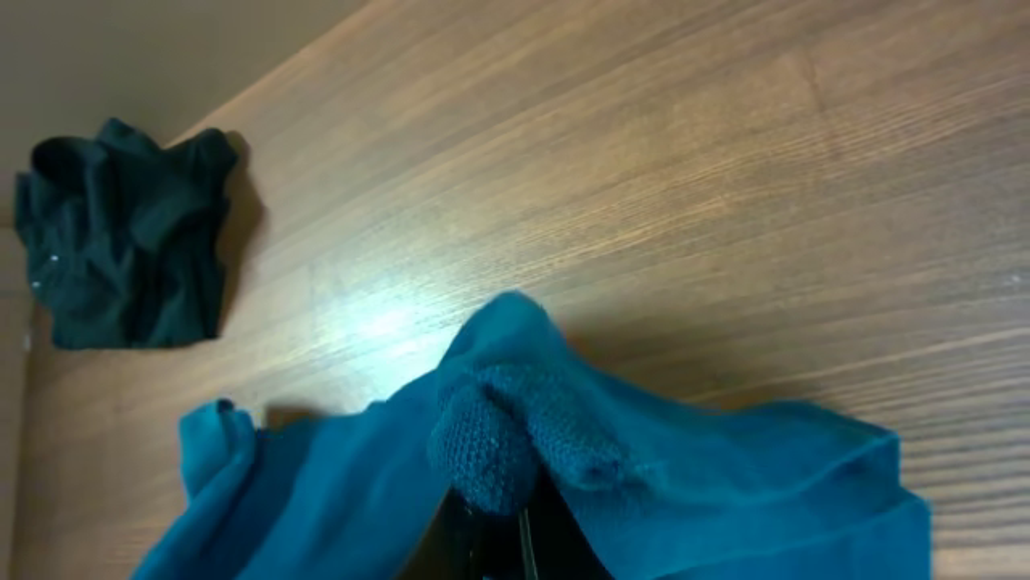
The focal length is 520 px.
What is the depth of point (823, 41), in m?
0.362
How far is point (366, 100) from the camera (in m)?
0.566
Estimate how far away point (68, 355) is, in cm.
76.3
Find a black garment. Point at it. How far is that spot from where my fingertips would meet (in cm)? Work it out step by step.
Where the fingertips would meet: pixel (508, 480), depth ≈ 9.5 cm
Black garment: pixel (123, 203), depth ≈ 55.6 cm
Ahead = object depth - fingertip depth = 55.6 - 9.5 = 46.1 cm
Right of the fingertips ≈ -41.6 cm
Down from the fingertips ≈ -12.6 cm
Distance = √(ahead² + right² + down²) = √(46.1² + (-41.6)² + (-12.6)²) = 63.4 cm
